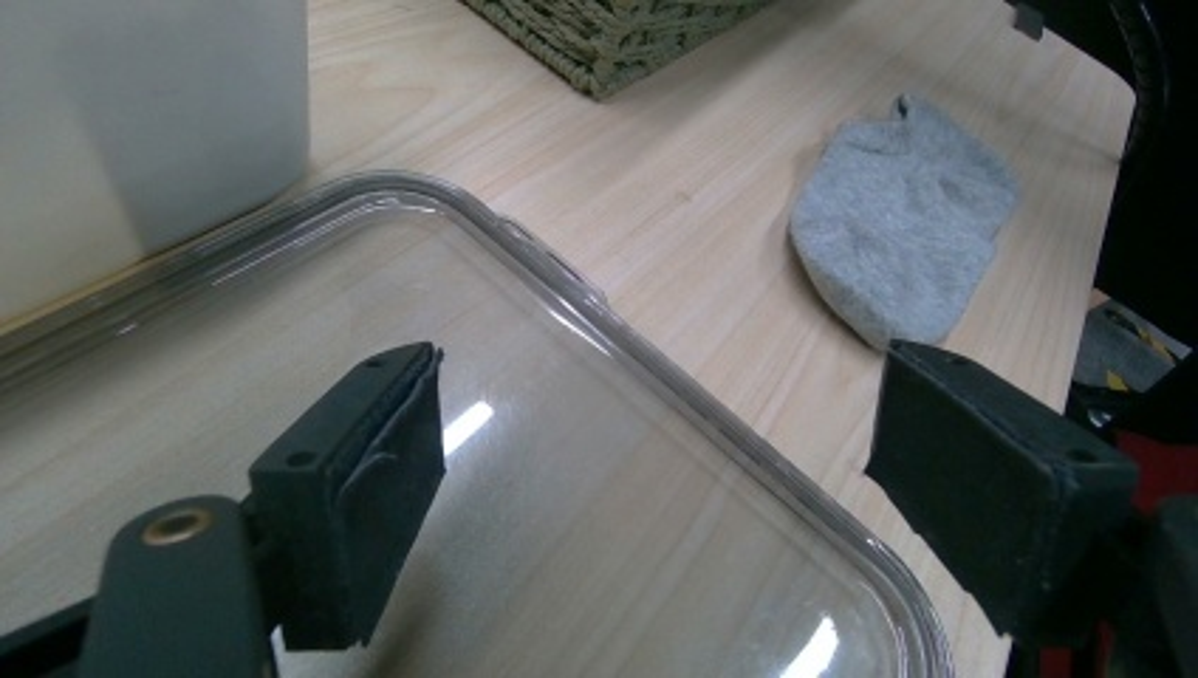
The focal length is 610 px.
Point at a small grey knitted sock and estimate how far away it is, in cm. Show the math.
Location: (905, 204)
Endpoints: (815, 175), (981, 271)
Span in pixels = sqrt((981 - 815)^2 + (271 - 175)^2) = 192 px
Real span ≈ 7.0 cm
Distance = focal length * real span / span in pixels = 610 * 7.0 / 192 = 22.2 cm
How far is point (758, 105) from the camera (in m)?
0.262
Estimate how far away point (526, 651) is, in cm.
12.4
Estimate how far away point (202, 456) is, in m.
0.126
